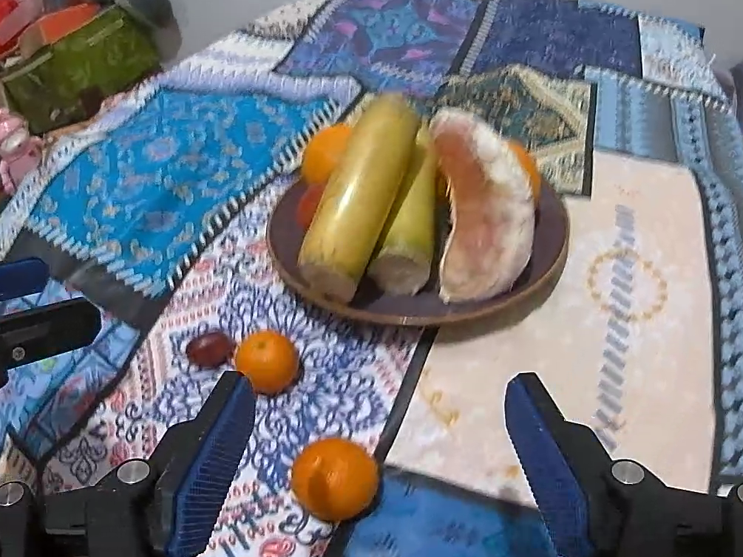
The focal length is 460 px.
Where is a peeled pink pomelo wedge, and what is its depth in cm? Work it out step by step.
Position in the image: (491, 241)
Edges: (479, 118), (489, 297)
Span in pixels = √((489 − 479)² + (297 − 118)²) = 179 px
Actual span ≈ 9.6 cm
Distance from the camera = focal length × actual span ÷ span in pixels = 460 × 9.6 ÷ 179 = 24.7 cm
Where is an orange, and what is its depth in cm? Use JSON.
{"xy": [335, 475], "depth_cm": 17.3}
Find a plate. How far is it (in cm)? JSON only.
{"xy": [372, 304], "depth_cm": 23.7}
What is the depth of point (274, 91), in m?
0.459
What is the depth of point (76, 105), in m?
1.173
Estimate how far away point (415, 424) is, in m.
0.209
